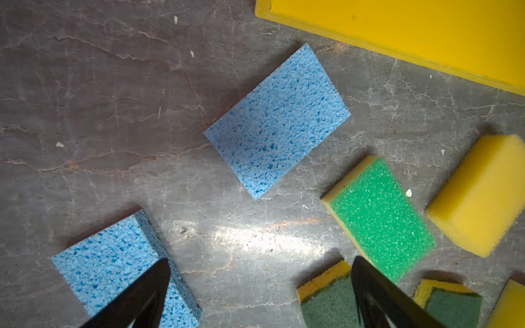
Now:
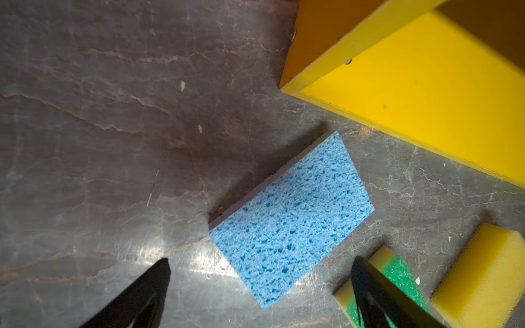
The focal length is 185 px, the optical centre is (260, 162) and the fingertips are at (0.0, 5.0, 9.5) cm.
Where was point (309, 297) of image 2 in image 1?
[298, 199]
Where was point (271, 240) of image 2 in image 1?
[256, 140]
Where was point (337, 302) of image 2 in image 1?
[325, 205]
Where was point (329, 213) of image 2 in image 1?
[306, 117]
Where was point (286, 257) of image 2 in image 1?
[270, 155]
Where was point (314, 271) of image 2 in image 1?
[300, 176]
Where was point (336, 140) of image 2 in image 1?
[307, 51]
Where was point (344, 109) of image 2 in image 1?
[313, 23]
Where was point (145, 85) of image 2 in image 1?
[148, 22]
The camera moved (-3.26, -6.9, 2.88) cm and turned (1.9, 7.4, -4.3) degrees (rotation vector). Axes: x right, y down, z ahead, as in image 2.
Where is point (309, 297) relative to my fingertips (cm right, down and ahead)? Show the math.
In image 1: (298, 199)
Lens distortion: small
Corrected for the turn = (298, 199) rotated by (-1.9, -7.4, 4.3) degrees = (271, 207)
Parallax in y = 207 - 297 = -90 px
Pixels from centre = 207 - 162 = 45 px
Depth = (focal length · move down - pixels from centre · move ahead) / parallax = (185 · (-6.9) - 45 · 2.88) / (-90) = (-1276.5 - 129.6) / (-90) = -1406.1 / (-90) = 15.6 cm
Right of the camera ≈ 4.2 cm
Down from the camera ≈ 10.6 cm
From the fingertips = (right, down, depth) - fingertips = (4.2, 10.6, 15.6) - (0.0, 5.0, 9.5) = (4.2, 5.6, 6.1) cm
Between the fingers? no
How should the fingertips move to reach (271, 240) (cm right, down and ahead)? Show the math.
In image 1: (256, 140)
Lens distortion: small
Corrected for the turn = (256, 140) rotated by (-1.9, -7.4, 4.3) degrees = (233, 145)
Parallax in y = 145 - 240 = -95 px
Pixels from centre = 145 - 162 = -17 px
Depth = (focal length · move down - pixels from centre · move ahead) / parallax = (185 · (-6.9) - (-17) · 2.88) / (-95) = (-1276.5 - (-48.96)) / (-95) = -1227.54 / (-95) = 12.9 cm
Right of the camera ≈ 0.8 cm
Down from the camera ≈ 5.1 cm
From the fingertips = (right, down, depth) - fingertips = (0.8, 5.1, 12.9) - (0.0, 5.0, 9.5) = (0.8, 0.1, 3.4) cm
Between the fingers? no
